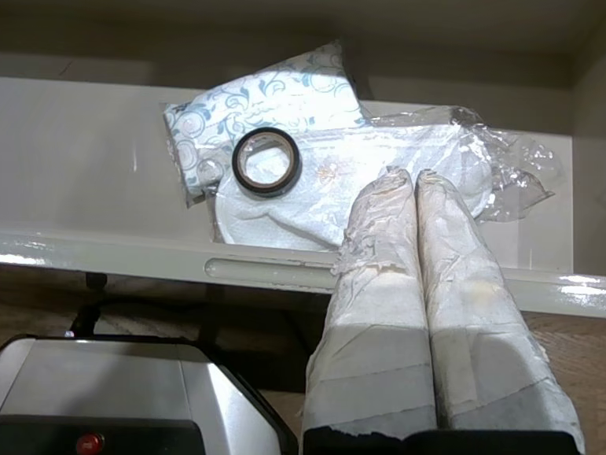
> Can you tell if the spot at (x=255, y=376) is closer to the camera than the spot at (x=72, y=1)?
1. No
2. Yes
1.
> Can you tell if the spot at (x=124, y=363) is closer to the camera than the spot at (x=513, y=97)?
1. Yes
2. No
2.
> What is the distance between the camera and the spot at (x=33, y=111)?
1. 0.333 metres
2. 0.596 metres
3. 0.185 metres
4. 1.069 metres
2.
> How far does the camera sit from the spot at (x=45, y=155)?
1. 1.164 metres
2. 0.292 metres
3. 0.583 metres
3.
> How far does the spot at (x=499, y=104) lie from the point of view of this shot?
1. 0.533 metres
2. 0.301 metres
1.
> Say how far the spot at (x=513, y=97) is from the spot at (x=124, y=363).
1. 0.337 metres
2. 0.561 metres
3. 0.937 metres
2.
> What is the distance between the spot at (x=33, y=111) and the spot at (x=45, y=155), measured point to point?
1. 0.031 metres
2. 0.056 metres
2.
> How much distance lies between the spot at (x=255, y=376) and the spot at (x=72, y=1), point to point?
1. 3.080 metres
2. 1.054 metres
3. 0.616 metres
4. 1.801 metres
3.
